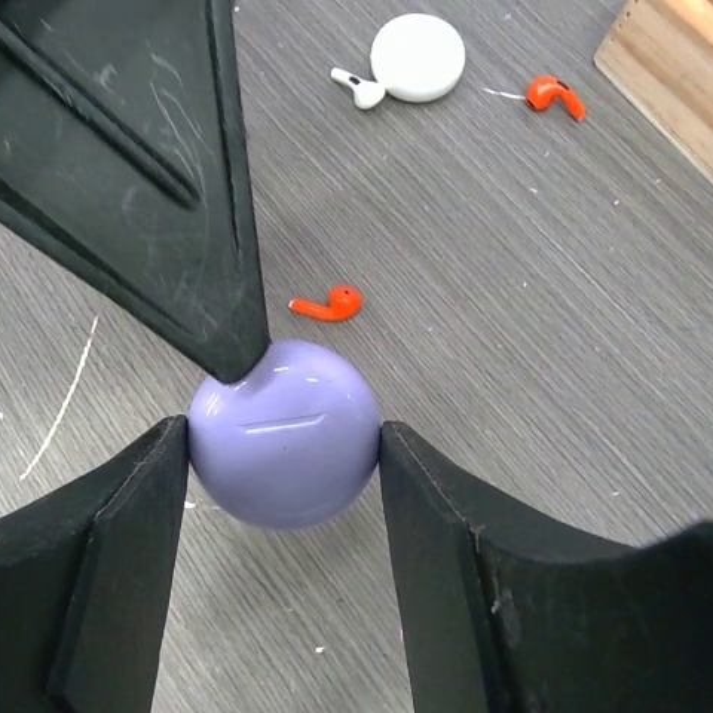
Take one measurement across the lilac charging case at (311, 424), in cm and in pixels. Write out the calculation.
Actual size ≈ 4.8 cm
Endpoints: (201, 484), (371, 393)
Size in pixels = √((371 − 201)² + (484 − 393)²) = 193 px
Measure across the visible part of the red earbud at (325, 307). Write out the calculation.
Actual size ≈ 2.8 cm
Endpoints: (302, 315), (361, 296)
Size in pixels = √((361 − 302)² + (315 − 296)²) = 62 px
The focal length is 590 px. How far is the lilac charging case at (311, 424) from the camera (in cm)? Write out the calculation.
Depth = focal length × actual size ÷ size in pixels = 590 × 4.8 ÷ 193 = 14.7 cm
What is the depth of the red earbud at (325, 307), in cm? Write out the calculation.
Depth = focal length × actual size ÷ size in pixels = 590 × 2.8 ÷ 62 = 26.6 cm
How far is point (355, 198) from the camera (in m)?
0.293
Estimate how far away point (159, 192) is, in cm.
10.7
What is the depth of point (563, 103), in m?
0.305
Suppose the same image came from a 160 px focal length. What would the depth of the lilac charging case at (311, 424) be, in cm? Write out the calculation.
Depth = focal length × actual size ÷ size in pixels = 160 × 4.8 ÷ 193 = 4.0 cm
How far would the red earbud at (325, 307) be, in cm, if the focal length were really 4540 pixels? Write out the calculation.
Depth = focal length × actual size ÷ size in pixels = 4540 × 2.8 ÷ 62 = 205.0 cm
